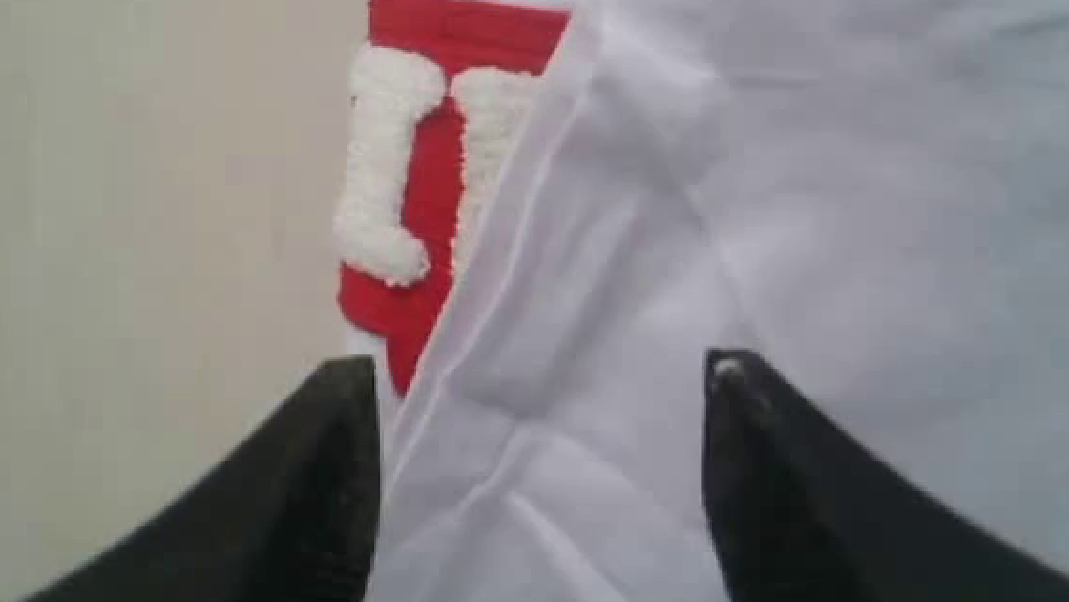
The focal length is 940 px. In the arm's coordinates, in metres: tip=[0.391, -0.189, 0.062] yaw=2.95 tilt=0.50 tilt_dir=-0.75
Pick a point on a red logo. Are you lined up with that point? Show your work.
Red logo: at (419, 169)
Spot straight below the gripper: (667, 321)
Error right in the picture ≈ -0.046 m
Error up in the picture ≈ 0.027 m
Picture right, in the arm's axes = (cos(yaw), sin(yaw)) = (cos(2.95), sin(2.95)) = (-0.982, 0.190)
Picture up, in the arm's axes = (-sin(yaw), cos(yaw)) = (-0.190, -0.982)
Move = error right · picture right + error up · picture up = -0.046 · (-0.982, 0.190) + 0.027 · (-0.190, -0.982) = (0.040, -0.035) m
New position = tip + move = (0.391, -0.189) + (0.040, -0.035) = (0.431, -0.224) m
Distance to move = √(0.040² + (-0.035)²) = 0.053 m
Lined up (within 0.02 m)? 0.053 ≥ 0.02, so no
